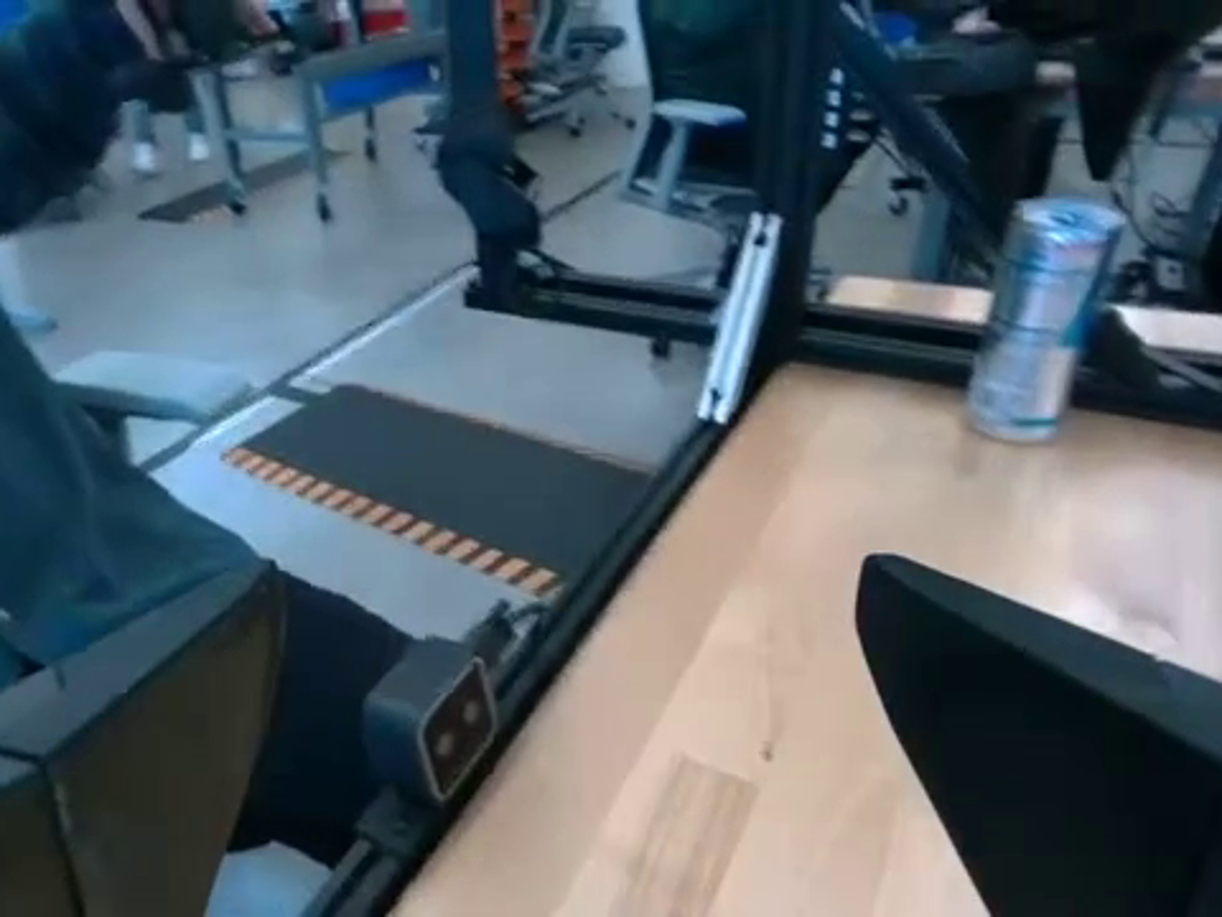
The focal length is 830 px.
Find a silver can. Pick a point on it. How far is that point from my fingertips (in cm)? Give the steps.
Where the fingertips would meet: at (572, 596), depth ≈ 10.9 cm
Silver can: at (1062, 230), depth ≈ 44.0 cm
Ahead = object depth − fingertip depth = 44.0 − 10.9 = 33.1 cm
Right of the fingertips ≈ 29.6 cm
Down from the fingertips ≈ -13.9 cm
Straight-line distance = √(ahead² + right² + down²) = √(33.1² + 29.6² + (-13.9)²) = 46.5 cm
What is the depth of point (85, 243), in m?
4.152
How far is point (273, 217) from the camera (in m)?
4.225
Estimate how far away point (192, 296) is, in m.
3.340
